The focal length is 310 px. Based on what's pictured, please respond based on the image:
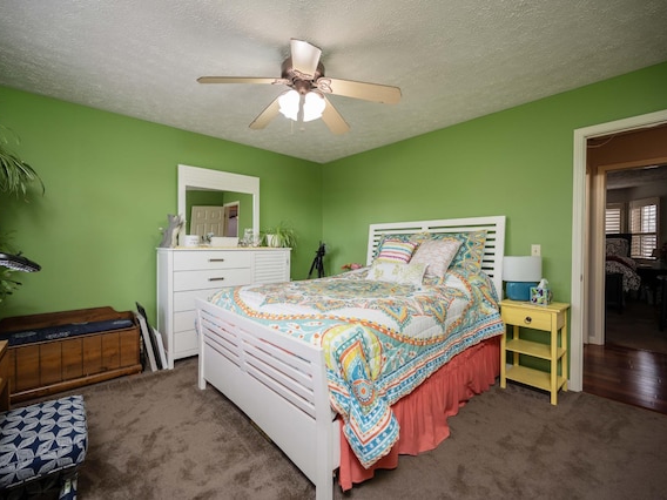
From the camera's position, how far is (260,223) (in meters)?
4.18

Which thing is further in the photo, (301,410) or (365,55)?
(365,55)

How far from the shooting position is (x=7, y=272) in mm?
2330

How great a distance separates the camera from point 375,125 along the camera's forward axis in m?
3.38

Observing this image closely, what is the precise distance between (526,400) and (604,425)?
1.45ft

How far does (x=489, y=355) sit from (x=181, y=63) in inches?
130

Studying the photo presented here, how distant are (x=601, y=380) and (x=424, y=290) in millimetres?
1880

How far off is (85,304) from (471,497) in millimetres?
3418

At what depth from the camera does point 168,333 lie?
299cm

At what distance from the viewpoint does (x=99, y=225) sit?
2979mm

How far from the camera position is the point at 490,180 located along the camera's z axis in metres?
3.15

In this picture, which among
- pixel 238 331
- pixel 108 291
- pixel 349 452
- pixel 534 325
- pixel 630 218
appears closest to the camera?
pixel 349 452

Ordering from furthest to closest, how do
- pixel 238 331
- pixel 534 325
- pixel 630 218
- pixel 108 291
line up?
pixel 630 218 > pixel 108 291 > pixel 534 325 > pixel 238 331

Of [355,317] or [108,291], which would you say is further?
[108,291]

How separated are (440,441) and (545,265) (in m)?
1.84

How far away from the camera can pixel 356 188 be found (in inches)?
175

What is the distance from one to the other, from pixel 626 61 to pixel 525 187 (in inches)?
41.2

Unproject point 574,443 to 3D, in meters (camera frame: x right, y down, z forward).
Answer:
(1.45, 1.16, 1.92)

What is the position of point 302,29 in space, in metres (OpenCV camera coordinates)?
(-0.19, -1.32, 1.86)

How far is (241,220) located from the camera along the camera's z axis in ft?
12.9

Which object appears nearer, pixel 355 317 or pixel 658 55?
pixel 355 317

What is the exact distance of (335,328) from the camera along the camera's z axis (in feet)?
4.92

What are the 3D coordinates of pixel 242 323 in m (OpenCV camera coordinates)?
(-0.57, 0.46, 1.92)
